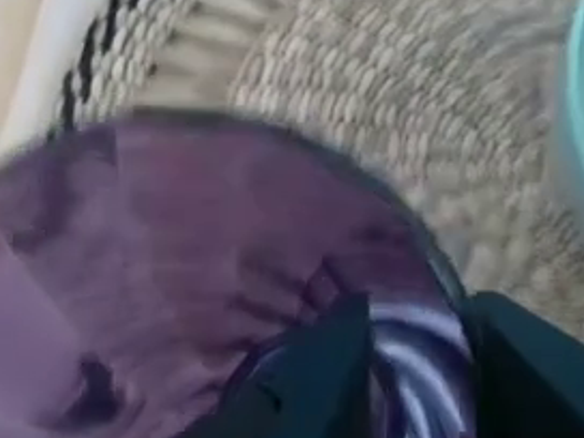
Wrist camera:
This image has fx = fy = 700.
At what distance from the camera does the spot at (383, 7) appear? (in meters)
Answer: 0.294 m.
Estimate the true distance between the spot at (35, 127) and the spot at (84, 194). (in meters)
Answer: 0.194 m.
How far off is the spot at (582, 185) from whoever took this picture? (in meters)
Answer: 0.189 m.
